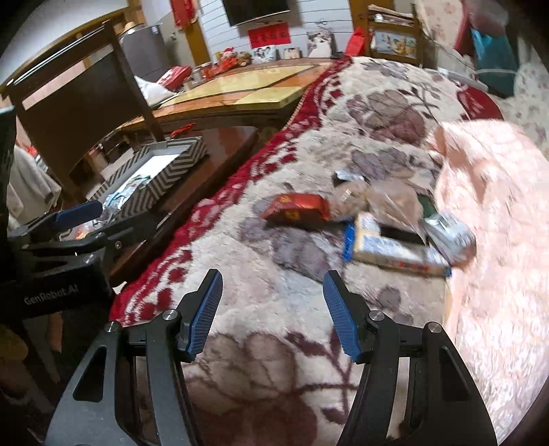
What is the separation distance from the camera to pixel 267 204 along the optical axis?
26.2 centimetres

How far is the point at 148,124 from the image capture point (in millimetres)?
517

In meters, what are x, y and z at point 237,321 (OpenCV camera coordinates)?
(-0.030, 0.087, 0.173)

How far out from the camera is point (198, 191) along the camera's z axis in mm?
311

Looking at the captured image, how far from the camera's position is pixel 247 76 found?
949 mm

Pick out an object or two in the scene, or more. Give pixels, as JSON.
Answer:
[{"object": "pink quilt", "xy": [498, 220]}]

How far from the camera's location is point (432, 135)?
11.08 inches

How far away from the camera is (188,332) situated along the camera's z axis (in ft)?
0.228

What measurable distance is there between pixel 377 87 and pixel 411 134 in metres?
0.128

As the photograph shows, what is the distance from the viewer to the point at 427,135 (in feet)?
0.978

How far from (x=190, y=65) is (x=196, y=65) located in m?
0.117

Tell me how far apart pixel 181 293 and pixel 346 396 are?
189 millimetres

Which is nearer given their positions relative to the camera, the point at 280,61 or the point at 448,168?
the point at 448,168

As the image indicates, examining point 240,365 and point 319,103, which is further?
point 319,103

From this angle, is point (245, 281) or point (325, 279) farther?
point (245, 281)

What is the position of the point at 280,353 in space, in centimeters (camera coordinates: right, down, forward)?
(0.7, 10.5, 15.0)

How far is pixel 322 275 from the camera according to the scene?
0.180 m

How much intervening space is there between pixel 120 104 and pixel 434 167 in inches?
30.39
